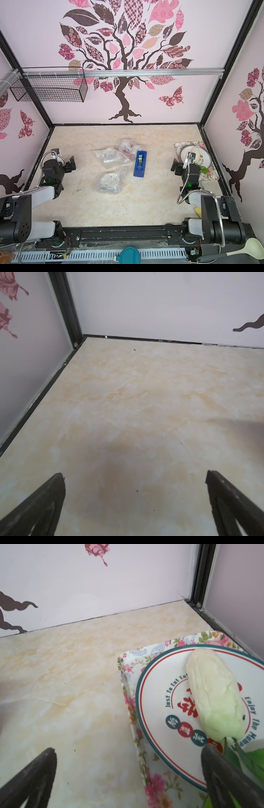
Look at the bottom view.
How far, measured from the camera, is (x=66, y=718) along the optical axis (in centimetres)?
23.7

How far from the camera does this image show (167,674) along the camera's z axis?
24.8cm

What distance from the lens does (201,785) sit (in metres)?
0.146

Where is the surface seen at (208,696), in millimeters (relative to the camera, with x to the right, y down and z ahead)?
(92, 22, 180)

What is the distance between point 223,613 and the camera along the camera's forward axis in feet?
1.258

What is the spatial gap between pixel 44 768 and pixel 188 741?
15.6 cm

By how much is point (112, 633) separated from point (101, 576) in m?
0.164

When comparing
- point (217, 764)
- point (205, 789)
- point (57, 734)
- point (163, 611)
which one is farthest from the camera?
point (163, 611)

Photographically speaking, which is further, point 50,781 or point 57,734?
point 57,734

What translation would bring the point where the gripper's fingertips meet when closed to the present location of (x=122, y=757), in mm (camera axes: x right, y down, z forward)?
(-11, 50, 96)

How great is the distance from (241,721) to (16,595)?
573 mm

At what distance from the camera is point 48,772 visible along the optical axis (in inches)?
3.52

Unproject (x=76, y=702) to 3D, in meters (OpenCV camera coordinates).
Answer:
(-0.095, 0.042, 0.254)

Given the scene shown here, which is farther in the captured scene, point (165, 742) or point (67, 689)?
point (67, 689)

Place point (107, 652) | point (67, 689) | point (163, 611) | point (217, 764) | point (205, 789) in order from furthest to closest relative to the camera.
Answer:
point (163, 611) > point (107, 652) > point (67, 689) > point (205, 789) > point (217, 764)

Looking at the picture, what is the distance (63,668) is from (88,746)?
17.8 centimetres

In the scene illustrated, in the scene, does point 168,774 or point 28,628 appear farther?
point 28,628

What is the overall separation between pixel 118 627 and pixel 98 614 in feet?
0.400

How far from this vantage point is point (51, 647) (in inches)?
14.79

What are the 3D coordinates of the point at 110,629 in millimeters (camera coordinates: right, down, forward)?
(-60, -120, 401)

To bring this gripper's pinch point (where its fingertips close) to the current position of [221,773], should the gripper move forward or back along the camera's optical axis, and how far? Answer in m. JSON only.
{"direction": "back", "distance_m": 0.018}

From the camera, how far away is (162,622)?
0.388 m

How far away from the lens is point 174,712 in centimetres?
20.9

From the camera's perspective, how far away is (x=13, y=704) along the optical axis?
0.873 feet

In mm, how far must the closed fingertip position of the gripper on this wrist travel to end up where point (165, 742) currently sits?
97

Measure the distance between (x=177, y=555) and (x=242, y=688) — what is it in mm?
379

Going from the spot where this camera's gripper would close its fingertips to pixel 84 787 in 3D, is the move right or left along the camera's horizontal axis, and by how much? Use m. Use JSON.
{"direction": "left", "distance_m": 0.054}
